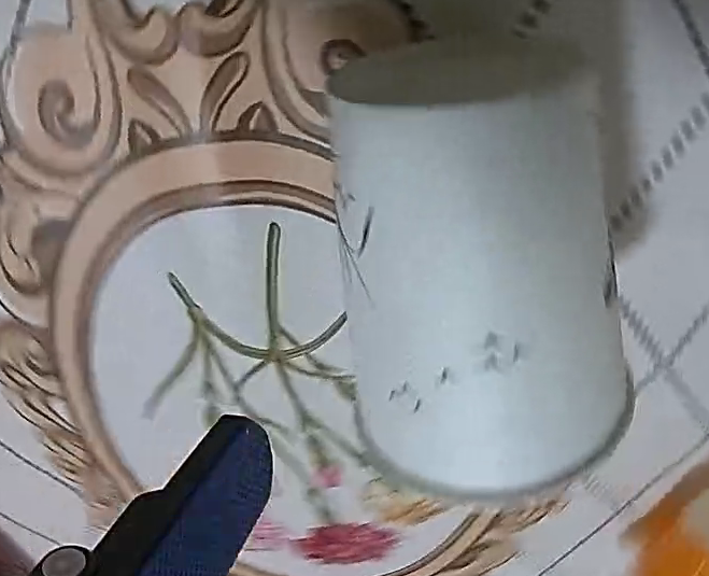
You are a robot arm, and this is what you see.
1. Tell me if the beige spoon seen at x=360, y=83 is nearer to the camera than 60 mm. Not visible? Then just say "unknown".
unknown
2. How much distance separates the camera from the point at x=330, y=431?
around 234 mm
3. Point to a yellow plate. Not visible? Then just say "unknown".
unknown
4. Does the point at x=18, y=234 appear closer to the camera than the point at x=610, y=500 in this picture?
yes
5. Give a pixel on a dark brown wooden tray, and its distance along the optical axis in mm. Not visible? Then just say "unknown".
unknown
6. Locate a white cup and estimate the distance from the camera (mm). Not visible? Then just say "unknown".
x=479, y=288, 116 mm
